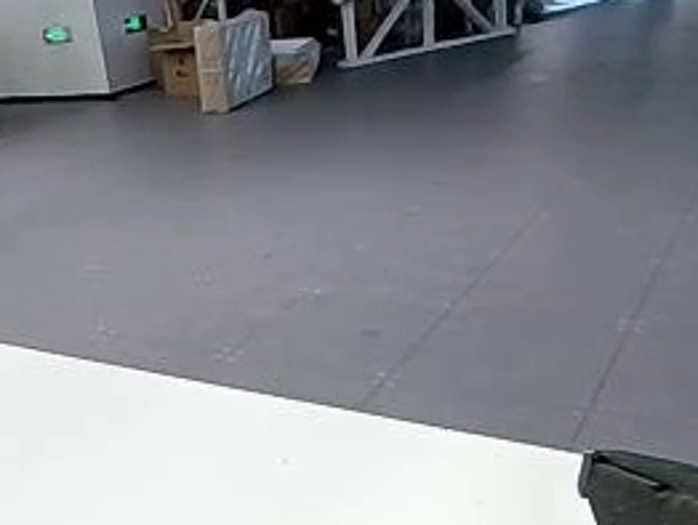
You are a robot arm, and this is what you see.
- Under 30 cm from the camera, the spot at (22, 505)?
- Nope
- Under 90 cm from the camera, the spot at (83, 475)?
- Yep
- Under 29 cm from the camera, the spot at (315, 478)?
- Nope
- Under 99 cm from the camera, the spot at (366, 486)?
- Yep
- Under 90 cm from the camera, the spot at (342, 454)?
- Yep
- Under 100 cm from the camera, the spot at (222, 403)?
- Yep
